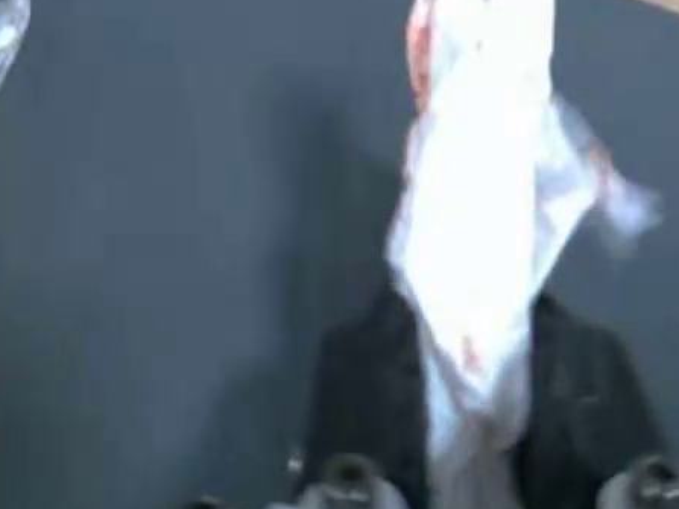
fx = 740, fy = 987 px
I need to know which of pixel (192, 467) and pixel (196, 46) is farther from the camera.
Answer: Pixel (196, 46).
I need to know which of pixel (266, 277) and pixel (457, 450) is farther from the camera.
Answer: Pixel (266, 277).
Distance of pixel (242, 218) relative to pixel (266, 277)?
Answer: About 0.4 inches.
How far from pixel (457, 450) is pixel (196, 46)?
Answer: About 3.0 inches.
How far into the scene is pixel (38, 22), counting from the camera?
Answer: About 5.4 inches.
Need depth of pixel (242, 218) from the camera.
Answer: About 5.1 inches.
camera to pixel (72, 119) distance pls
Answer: About 5.1 inches.
